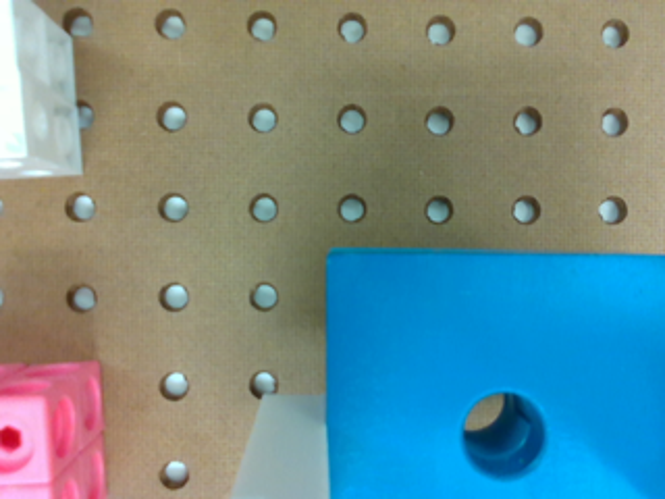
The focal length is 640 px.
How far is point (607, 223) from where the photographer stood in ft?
0.593

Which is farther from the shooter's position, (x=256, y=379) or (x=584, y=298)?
(x=256, y=379)

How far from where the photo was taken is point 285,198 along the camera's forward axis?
6.90 inches

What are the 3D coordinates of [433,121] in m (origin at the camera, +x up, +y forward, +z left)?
(0.035, 0.179, -0.028)

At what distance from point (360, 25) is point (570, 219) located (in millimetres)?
80

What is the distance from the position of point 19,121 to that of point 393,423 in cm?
10.0

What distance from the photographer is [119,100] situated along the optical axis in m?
0.172

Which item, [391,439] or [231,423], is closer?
[391,439]

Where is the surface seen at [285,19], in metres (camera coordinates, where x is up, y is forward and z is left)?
(0.062, 0.174, 0.013)

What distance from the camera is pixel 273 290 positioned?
7.01 inches

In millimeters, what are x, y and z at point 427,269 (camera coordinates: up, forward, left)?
(-4, 111, -16)

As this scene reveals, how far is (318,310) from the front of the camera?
17.7cm

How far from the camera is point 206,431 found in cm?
17.6

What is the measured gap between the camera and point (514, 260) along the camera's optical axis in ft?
0.363

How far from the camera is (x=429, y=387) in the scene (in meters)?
0.113

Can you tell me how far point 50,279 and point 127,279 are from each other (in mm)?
20

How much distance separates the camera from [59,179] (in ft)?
0.565

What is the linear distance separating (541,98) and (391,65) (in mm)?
43

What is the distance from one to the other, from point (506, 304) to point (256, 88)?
3.82 inches

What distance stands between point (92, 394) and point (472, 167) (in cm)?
11.9

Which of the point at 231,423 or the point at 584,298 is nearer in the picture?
the point at 584,298
